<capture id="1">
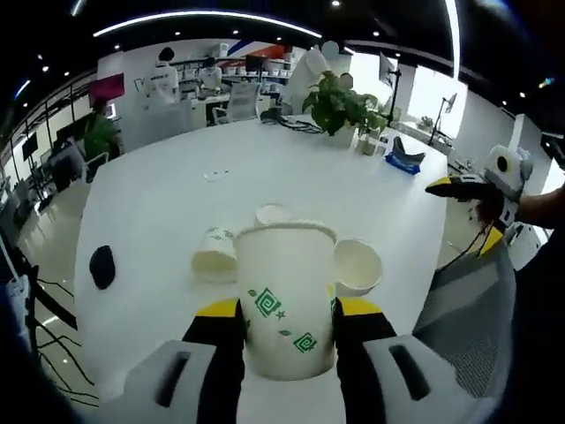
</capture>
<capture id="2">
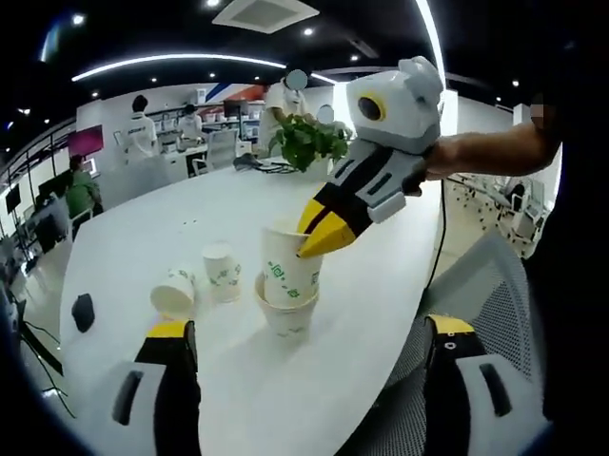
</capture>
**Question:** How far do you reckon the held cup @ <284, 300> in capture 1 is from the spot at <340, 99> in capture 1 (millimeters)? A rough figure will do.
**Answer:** 799 mm.

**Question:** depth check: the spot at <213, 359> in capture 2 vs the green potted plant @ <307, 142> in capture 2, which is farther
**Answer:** The green potted plant @ <307, 142> in capture 2.

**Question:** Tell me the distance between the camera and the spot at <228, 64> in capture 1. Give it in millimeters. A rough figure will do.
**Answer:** 3933 mm.

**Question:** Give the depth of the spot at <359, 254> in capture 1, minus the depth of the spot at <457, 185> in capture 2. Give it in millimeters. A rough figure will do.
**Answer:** -3983 mm.

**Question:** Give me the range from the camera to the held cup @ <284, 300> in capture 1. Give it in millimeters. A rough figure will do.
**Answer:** 79 mm.

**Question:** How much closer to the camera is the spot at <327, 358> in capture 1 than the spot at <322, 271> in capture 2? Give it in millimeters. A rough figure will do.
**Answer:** 302 mm.

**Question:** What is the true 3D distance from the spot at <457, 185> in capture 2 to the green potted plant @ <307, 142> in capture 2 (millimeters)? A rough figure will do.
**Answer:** 5300 mm.

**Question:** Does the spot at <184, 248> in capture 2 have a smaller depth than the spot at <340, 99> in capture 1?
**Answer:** Yes.

